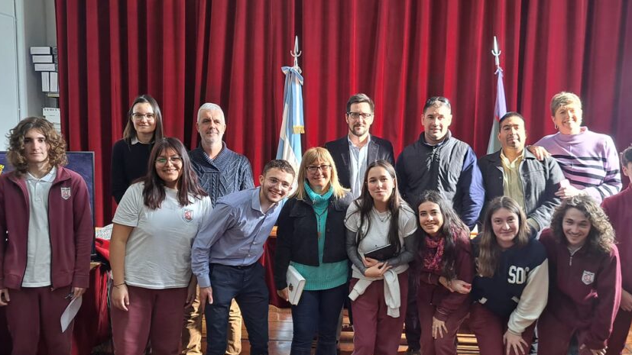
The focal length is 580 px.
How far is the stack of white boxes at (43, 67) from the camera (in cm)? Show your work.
Endpoints: (45, 46), (48, 96)
Physical size: about 38.9 cm
Size in the image = sqrt((48 - 45)^2 + (96 - 46)^2) = 50 px
Distance from the camera = focal length * physical size / size in the image = 580 * 38.9 / 50 = 451.2 cm
